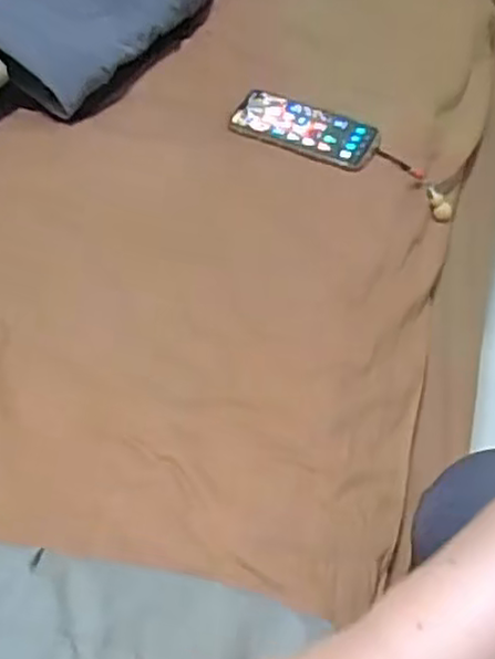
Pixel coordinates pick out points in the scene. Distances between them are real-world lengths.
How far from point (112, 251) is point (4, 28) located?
28.5 cm

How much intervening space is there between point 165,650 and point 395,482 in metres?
0.26

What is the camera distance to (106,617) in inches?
17.30

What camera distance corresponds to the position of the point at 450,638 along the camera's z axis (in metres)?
0.30

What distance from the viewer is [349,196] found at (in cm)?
76.7

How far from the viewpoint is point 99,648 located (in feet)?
1.40

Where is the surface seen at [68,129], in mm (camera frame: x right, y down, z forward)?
(-187, -207, 797)

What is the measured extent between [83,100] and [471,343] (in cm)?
110.5

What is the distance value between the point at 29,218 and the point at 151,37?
0.33m

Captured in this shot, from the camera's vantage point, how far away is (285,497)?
560mm

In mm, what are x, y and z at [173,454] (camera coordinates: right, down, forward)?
(-56, 95, 564)

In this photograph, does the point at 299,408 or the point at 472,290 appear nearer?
the point at 299,408

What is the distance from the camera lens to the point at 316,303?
68.6 centimetres

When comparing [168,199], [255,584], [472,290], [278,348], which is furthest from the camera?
[472,290]

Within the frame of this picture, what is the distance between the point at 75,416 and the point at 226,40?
56.8cm

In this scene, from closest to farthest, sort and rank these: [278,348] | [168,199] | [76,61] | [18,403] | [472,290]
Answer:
1. [18,403]
2. [278,348]
3. [168,199]
4. [76,61]
5. [472,290]

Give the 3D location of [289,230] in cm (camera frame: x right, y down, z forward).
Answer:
(4.0, -9.3, 72.6)

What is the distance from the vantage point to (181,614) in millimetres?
454

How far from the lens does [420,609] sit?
308 millimetres

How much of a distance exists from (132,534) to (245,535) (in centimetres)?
8.0

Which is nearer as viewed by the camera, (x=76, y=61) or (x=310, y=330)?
(x=310, y=330)

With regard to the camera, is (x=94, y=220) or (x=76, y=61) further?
(x=76, y=61)

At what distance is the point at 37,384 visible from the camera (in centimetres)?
59.3
